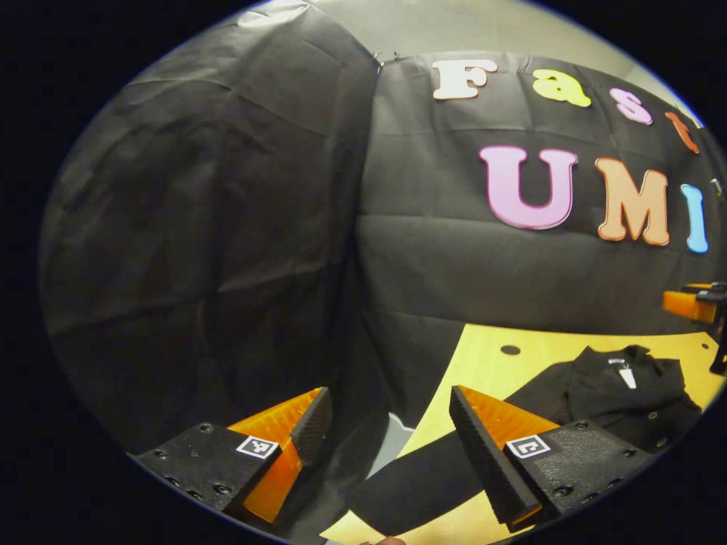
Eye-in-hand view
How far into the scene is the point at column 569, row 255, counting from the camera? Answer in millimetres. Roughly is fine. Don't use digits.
Five hundred six millimetres.
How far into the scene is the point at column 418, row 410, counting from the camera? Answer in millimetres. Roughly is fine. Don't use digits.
Eight hundred ninety millimetres.
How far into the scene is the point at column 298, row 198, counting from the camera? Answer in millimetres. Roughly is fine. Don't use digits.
Five hundred three millimetres.
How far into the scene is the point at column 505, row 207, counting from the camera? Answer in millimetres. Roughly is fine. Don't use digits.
Six hundred millimetres.
